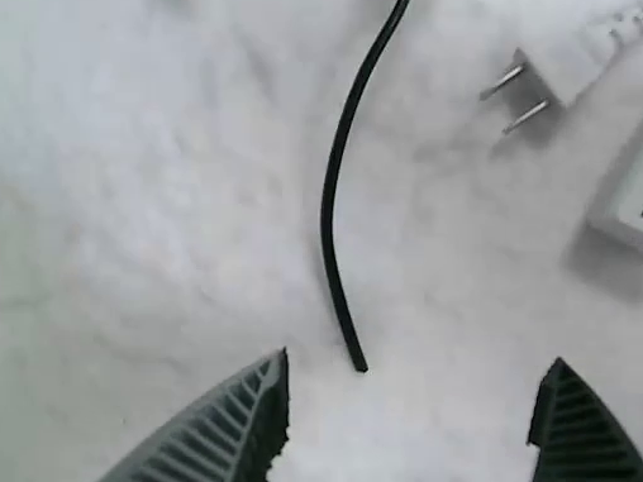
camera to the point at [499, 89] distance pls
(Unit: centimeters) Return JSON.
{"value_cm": 17.7}

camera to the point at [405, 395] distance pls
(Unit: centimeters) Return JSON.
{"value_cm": 18.4}

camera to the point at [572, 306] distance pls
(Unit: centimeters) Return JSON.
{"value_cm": 17.4}

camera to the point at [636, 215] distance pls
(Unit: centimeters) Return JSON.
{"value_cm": 15.4}

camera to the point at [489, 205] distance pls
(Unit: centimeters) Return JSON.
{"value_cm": 17.8}

